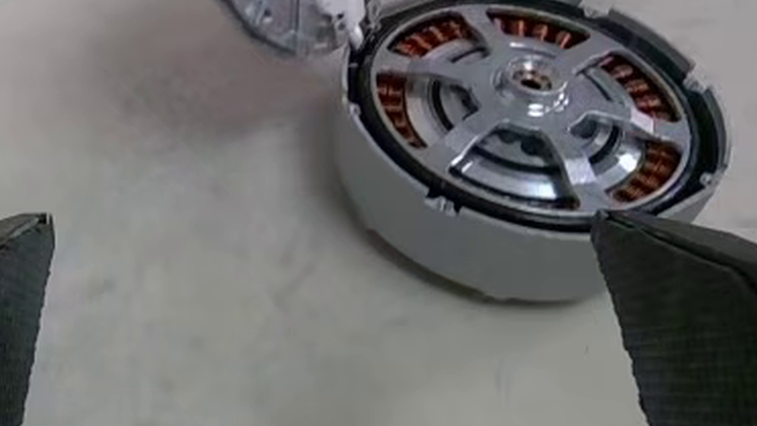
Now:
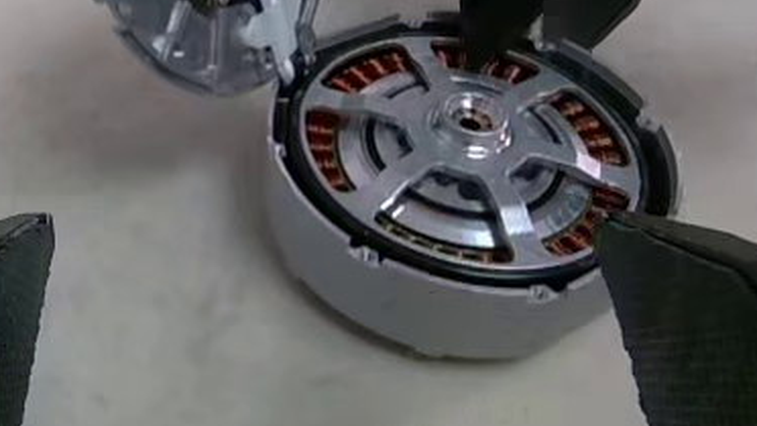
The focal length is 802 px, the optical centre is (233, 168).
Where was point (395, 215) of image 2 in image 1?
[465, 169]
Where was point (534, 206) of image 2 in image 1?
[594, 160]
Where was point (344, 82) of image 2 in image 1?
[408, 48]
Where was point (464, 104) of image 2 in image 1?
[525, 66]
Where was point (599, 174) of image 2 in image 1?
[652, 129]
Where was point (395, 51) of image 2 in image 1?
[453, 19]
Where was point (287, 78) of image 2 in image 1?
[357, 44]
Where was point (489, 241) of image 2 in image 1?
[552, 193]
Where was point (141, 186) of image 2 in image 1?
[216, 146]
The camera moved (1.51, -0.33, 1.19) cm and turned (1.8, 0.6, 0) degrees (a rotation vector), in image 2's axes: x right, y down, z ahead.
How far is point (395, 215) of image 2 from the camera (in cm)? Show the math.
Match in image 1: (465, 169)
Lens distortion: small
Without the rotation = (465, 169) rotated by (-1.8, -0.6, 0) degrees = (456, 194)
Disparity in x = 456 - 395 = 61 px
Pixels from centre = 456 - 233 = 223 px
Depth = (focal length × move right - pixels from centre × move ahead) / disparity = (802 × 1.51 - 223 × 1.19) / 61 = (1211.02 - 265.37) / 61 = 945.65 / 61 = 15.5 cm
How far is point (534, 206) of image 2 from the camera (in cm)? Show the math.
Match in image 1: (594, 160)
Lens distortion: small
Without the rotation = (594, 160) rotated by (-1.8, -0.6, 0) degrees = (584, 185)
Disparity in x = 584 - 534 = 50 px
Pixels from centre = 584 - 233 = 351 px
Depth = (focal length × move right - pixels from centre × move ahead) / disparity = (802 × 1.51 - 351 × 1.19) / 50 = (1211.02 - 417.69) / 50 = 793.33 / 50 = 15.9 cm
